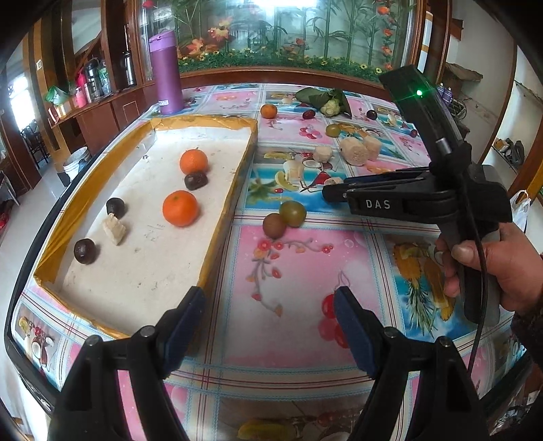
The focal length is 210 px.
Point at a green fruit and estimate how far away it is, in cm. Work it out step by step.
Location: (293, 212)
Endpoints: (283, 202), (302, 222)
Size in the image = sqrt((302 - 283)^2 + (222 - 202)^2) = 28 px
Actual size: about 2.6 cm
Depth = focal length * actual size / size in the image = 210 * 2.6 / 28 = 19.5 cm
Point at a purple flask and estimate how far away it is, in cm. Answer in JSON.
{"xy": [166, 84], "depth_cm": 34.4}
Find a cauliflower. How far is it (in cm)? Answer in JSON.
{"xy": [331, 109], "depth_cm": 36.1}
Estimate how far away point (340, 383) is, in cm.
11.1
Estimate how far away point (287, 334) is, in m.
0.136
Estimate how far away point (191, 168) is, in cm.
22.0
